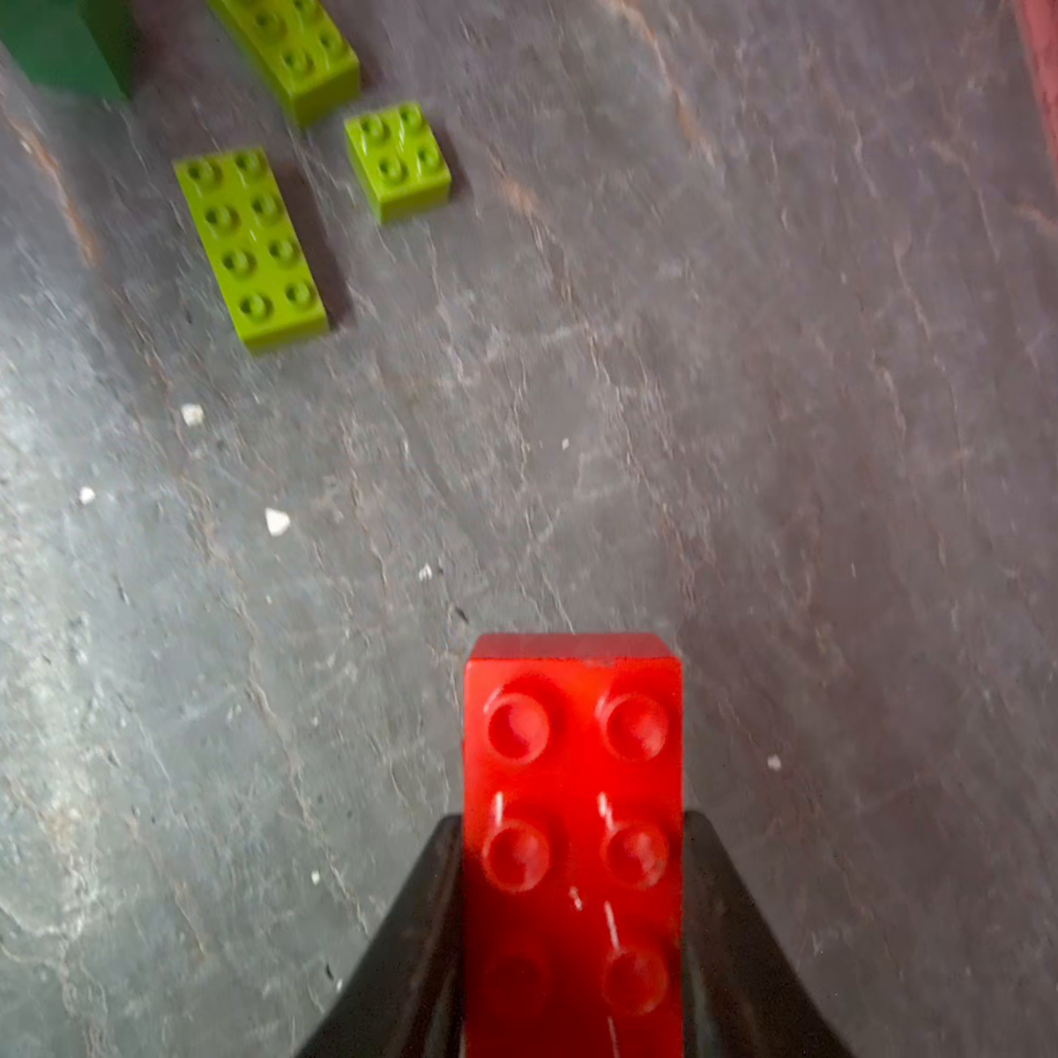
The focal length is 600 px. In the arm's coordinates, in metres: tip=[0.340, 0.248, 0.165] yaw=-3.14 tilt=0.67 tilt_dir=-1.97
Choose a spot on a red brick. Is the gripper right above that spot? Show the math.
Red brick: at (571, 778)
Spot straight below the gripper: (565, 856)
Error right in the image ≈ -0.003 m
Error up in the image ≈ 0.014 m
Image right, in the arm's axes = (cos(yaw), sin(yaw)) = (cos(-3.14), sin(-3.14)) = (-1.000, -0.002)
Image up, in the arm's axes = (-sin(yaw), cos(yaw)) = (0.002, -1.000)
Move = error right * image right + error up * image up = -0.003 * (-1.000, -0.002) + 0.014 * (0.002, -1.000) = (0.003, -0.014) m
Goal = tip + move = (0.340, 0.248) + (0.003, -0.014) = (0.343, 0.234) m
Distance to move = sqrt(0.003^2 + (-0.014)^2) = 0.014 m
Lined up (within 0.02 m)? 0.014 < 0.02, so yes
